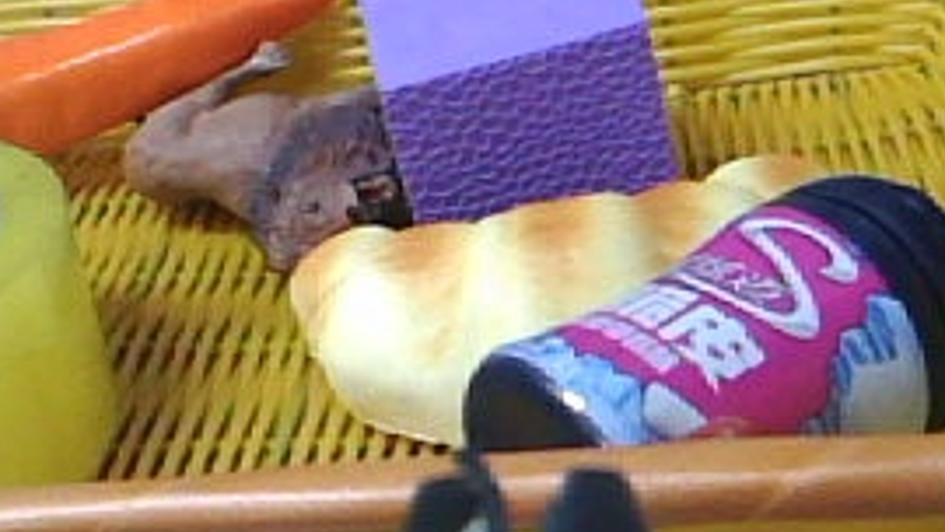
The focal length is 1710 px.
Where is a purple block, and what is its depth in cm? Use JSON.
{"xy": [505, 64], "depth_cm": 35.6}
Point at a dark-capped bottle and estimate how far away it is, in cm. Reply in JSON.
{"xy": [743, 323], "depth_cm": 26.9}
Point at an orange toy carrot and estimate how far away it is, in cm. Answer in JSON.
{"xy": [54, 61], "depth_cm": 44.8}
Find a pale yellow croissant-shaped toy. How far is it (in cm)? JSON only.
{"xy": [491, 292], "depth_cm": 31.4}
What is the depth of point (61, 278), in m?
0.334
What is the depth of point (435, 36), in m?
0.371
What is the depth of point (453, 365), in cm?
31.6
